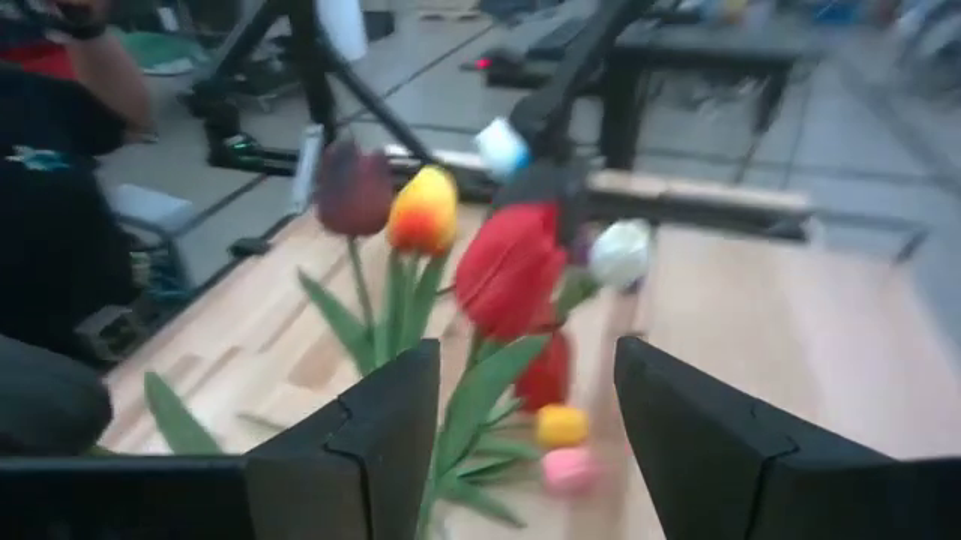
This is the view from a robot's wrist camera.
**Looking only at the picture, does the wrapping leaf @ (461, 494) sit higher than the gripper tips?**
No.

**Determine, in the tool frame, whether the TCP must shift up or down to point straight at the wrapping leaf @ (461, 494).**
Move down.

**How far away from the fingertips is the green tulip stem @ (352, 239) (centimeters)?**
Around 14.9 centimeters, I'd say.

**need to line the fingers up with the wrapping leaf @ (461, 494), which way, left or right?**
I'd say left.

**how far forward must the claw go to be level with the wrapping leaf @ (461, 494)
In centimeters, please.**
21.8 centimeters in the pointing direction.

